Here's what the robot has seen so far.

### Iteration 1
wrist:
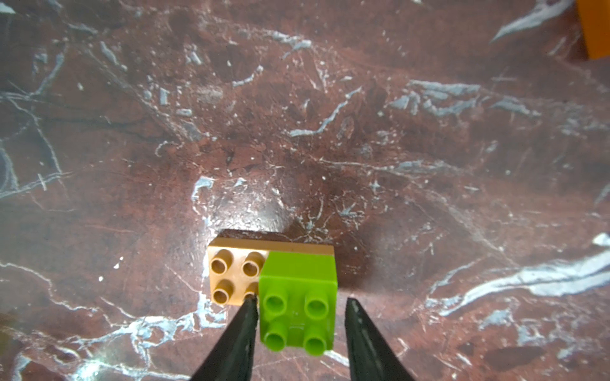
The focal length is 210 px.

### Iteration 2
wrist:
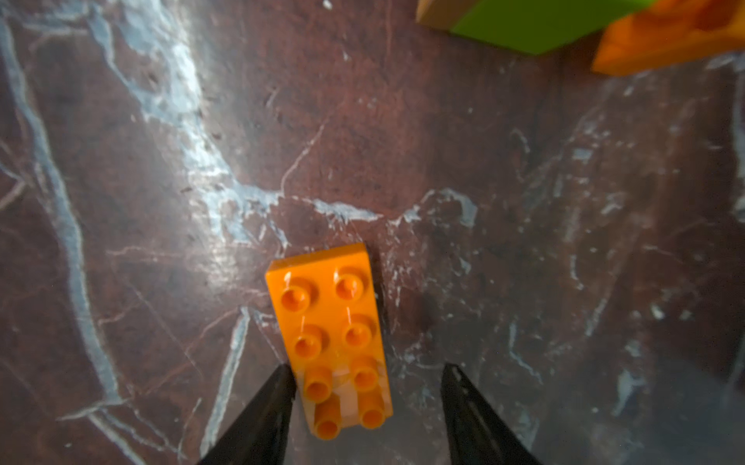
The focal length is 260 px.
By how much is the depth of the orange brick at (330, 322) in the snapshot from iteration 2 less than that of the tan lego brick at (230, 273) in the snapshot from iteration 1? 26 mm
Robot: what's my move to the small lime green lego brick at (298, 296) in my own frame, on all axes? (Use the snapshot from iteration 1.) Left: 1 mm, then up: 12 mm, then back: 3 mm
